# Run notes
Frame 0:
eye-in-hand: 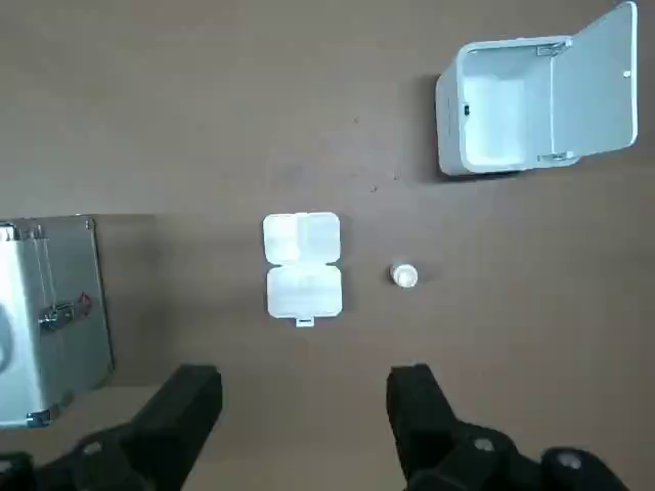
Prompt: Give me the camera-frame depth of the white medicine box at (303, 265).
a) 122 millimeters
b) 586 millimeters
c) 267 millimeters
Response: b

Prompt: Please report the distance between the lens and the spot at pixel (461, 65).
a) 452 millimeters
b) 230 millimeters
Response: a

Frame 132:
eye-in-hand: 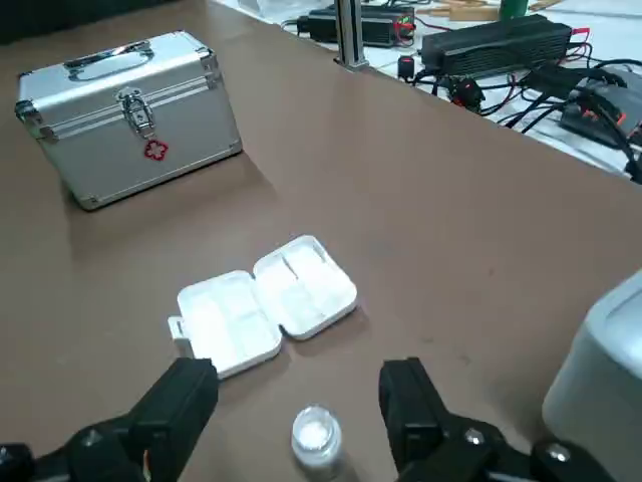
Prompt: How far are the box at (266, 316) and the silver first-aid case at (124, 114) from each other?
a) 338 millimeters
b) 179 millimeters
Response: a

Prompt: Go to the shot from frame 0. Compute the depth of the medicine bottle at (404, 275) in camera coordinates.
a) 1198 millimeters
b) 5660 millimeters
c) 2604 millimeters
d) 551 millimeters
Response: d

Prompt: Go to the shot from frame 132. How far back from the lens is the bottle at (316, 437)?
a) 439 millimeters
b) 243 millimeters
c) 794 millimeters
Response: b

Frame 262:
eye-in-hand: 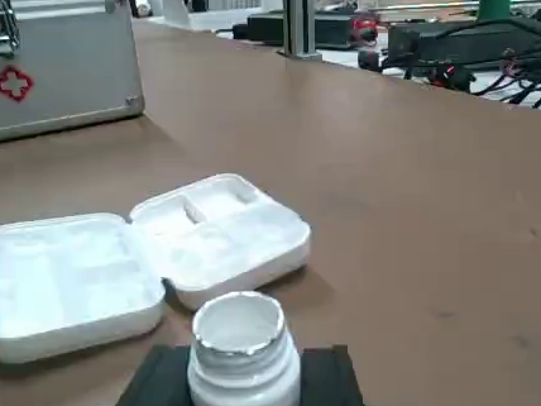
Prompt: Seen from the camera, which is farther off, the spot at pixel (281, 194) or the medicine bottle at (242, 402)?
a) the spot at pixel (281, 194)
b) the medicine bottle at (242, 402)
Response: a

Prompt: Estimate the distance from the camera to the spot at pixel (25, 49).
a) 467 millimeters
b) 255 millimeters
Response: a

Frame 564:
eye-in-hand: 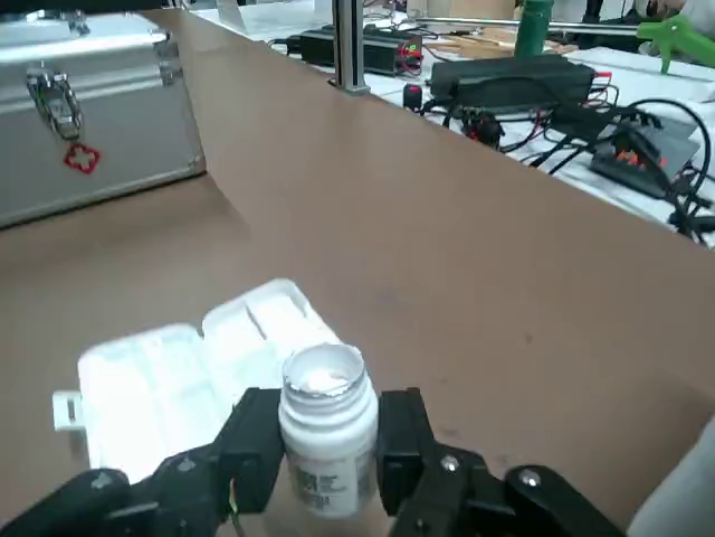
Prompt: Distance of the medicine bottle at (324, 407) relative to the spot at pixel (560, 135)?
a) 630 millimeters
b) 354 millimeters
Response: a

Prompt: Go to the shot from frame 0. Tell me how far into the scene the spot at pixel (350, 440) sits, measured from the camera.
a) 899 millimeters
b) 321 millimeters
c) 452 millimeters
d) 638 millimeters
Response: d

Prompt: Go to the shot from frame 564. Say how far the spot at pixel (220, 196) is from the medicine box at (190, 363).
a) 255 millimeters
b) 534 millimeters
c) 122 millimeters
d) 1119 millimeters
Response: a

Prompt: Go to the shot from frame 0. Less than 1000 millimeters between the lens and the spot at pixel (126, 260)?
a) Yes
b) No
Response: a

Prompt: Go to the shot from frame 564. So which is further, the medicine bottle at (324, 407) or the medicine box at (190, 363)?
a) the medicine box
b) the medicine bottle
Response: a

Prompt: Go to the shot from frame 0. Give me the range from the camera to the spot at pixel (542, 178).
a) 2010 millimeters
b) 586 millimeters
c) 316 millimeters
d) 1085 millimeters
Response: b

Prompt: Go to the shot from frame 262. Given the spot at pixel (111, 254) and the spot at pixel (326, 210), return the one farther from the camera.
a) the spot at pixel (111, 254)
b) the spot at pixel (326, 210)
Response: b

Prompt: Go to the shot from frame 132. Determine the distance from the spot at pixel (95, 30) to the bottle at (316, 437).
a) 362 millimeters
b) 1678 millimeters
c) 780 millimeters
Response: b

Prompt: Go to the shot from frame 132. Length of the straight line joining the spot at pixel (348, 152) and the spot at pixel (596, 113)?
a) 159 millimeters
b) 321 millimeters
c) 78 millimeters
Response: b

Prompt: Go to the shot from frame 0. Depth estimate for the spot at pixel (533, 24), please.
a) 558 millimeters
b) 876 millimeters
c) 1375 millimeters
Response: a

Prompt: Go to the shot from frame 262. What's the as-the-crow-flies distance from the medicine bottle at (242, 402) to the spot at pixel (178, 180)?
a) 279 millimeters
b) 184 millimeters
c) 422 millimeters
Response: a

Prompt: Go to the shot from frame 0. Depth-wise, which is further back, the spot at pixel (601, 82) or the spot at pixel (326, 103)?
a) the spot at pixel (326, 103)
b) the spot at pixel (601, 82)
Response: a

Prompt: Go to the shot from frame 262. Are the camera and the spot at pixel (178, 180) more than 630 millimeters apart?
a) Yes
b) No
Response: b

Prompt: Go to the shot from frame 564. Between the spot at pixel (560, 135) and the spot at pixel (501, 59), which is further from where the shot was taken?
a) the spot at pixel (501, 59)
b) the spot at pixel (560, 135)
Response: a

